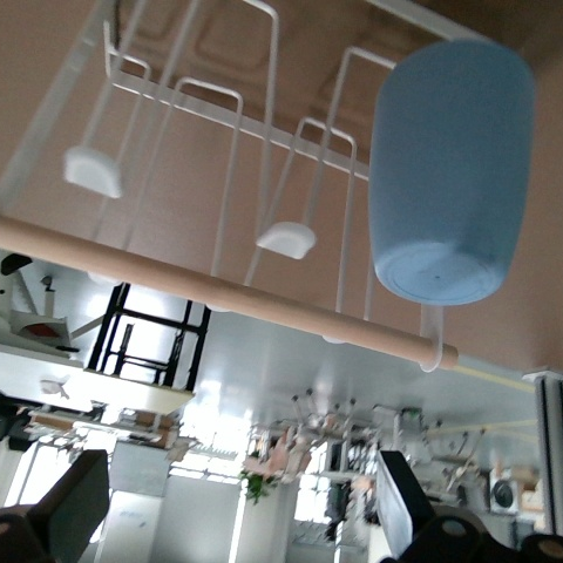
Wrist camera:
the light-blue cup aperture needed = 6.8 cm
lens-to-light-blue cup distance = 18.3 cm
